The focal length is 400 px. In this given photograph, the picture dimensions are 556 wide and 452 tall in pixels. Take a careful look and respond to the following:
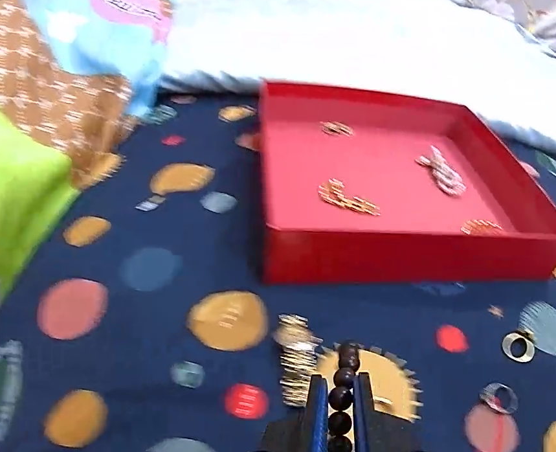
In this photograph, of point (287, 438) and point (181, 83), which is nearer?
point (287, 438)

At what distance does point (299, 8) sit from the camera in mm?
770

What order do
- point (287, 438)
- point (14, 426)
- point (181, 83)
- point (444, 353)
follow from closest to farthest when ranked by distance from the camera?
point (287, 438), point (14, 426), point (444, 353), point (181, 83)

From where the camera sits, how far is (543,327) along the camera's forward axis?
243 mm

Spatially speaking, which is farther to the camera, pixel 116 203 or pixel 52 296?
pixel 116 203

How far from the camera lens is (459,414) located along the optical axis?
19.4cm

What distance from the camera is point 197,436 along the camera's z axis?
0.591 feet

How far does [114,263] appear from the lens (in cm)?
26.6

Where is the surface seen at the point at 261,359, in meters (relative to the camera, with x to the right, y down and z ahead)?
(-0.010, 0.075, 0.217)

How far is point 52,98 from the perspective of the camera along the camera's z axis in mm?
342

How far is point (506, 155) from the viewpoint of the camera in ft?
1.135

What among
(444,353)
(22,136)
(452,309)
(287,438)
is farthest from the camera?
(22,136)

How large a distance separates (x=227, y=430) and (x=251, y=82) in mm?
389

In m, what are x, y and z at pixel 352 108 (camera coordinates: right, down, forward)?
(0.079, -0.133, 0.427)

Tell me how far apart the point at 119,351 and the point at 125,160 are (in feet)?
0.704

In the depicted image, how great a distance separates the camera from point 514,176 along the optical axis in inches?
13.14

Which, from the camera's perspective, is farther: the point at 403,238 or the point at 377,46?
the point at 377,46

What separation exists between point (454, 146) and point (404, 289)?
0.255 metres

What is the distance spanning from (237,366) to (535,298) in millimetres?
233

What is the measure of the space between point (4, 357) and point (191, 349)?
0.422ft

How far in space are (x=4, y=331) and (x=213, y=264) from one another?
0.515 ft

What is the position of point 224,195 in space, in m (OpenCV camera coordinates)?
(-0.044, -0.025, 0.328)

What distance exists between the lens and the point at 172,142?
0.391 metres
